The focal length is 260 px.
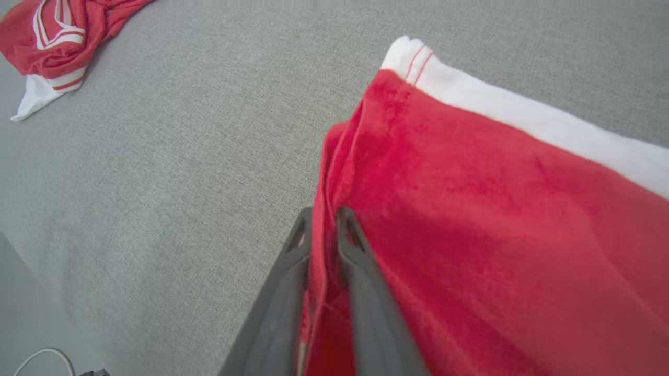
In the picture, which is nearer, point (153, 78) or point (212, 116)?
point (212, 116)

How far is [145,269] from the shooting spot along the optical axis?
18.4cm

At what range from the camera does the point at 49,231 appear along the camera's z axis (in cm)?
23.0

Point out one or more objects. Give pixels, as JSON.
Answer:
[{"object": "red garment", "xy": [471, 208]}]

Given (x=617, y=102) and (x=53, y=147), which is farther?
(x=53, y=147)

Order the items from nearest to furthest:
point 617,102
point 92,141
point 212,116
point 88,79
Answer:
1. point 617,102
2. point 212,116
3. point 92,141
4. point 88,79

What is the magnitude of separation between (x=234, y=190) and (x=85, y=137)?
0.639 feet

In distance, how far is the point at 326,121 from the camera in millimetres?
175

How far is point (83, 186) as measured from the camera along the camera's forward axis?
224mm

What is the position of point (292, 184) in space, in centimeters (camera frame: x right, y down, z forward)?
(-2.8, -1.6, 16.7)

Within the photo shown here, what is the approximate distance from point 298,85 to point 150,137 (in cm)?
13.4

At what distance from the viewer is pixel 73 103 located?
262mm

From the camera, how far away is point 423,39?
0.184m

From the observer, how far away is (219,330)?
160mm

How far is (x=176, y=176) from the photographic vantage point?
0.634ft

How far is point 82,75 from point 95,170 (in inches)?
5.17

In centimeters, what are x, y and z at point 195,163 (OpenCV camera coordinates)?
(-10.6, -3.4, 19.1)

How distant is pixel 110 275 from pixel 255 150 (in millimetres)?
155
